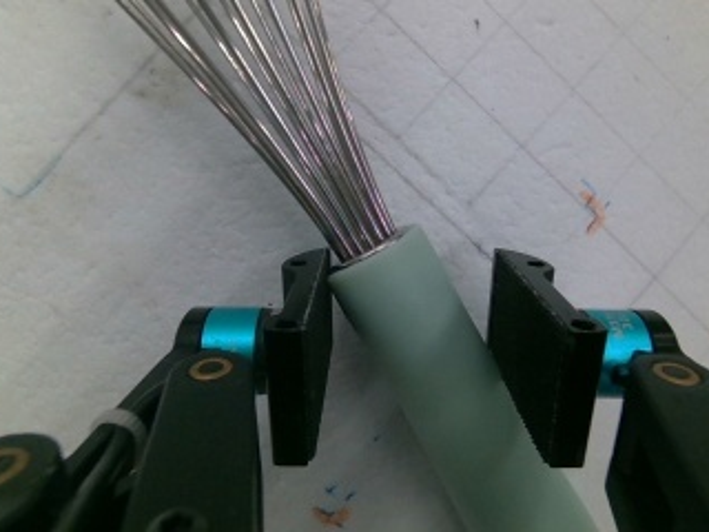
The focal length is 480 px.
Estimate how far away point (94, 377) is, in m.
0.110
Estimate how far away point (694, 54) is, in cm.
12.2
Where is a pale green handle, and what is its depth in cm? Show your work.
Position in the image: (512, 495)
Endpoints: (415, 429), (499, 380)
Apparent size = sqrt((499 - 415)^2 + (429 - 380)^2) = 97 px
Real size: about 1.8 cm
Depth = focal length * real size / apparent size = 480 * 1.8 / 97 = 8.9 cm
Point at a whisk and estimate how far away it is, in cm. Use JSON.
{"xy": [255, 60], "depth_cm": 8.9}
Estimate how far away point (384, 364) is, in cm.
8.6
